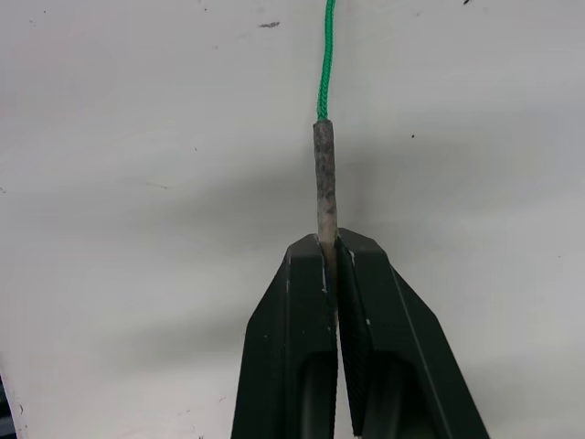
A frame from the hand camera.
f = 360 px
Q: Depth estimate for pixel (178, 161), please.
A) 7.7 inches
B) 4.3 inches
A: B
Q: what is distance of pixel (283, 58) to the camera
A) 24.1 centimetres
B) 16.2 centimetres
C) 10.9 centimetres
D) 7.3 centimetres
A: C
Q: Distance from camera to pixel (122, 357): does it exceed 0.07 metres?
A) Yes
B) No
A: A
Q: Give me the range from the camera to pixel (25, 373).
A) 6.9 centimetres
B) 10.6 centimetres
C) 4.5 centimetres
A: B
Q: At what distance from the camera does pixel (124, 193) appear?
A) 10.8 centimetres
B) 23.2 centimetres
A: A
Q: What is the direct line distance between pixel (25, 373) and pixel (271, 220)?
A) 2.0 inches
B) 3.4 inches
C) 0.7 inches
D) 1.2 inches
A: B
